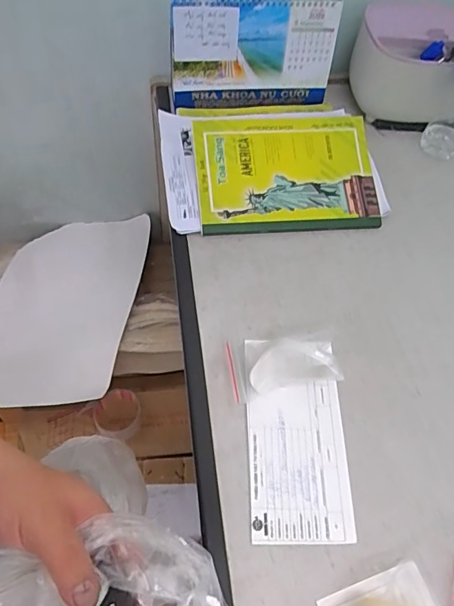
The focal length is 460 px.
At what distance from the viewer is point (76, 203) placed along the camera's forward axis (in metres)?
0.968

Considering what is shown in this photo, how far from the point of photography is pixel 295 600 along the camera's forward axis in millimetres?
405

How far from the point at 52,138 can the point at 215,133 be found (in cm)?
35.1

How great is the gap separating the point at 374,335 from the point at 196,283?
223mm

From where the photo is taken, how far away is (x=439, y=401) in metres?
0.511

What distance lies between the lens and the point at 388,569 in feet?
1.383

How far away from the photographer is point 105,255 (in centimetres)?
97.6

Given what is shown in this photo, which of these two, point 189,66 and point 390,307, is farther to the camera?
point 189,66

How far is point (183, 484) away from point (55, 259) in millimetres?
520

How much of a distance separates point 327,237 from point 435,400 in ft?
0.805

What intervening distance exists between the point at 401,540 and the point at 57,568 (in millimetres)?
324

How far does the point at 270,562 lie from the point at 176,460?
42.3 cm

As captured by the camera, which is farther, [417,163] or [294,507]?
[417,163]

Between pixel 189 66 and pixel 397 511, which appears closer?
pixel 397 511

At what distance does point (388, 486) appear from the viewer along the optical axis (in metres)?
0.460

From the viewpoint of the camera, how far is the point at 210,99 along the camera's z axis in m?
0.722

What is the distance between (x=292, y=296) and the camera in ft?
1.869

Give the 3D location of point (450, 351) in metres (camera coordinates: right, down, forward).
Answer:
(0.264, 0.057, 0.541)

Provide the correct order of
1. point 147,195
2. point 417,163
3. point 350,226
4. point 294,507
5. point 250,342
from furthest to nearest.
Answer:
point 147,195, point 417,163, point 350,226, point 250,342, point 294,507

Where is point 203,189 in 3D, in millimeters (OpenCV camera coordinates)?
(-32, -152, 615)

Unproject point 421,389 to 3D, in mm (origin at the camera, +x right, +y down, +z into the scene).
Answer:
(219, 98, 518)

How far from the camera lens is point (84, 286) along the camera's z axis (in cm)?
90.8

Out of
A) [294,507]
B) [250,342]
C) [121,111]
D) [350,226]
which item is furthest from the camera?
[121,111]
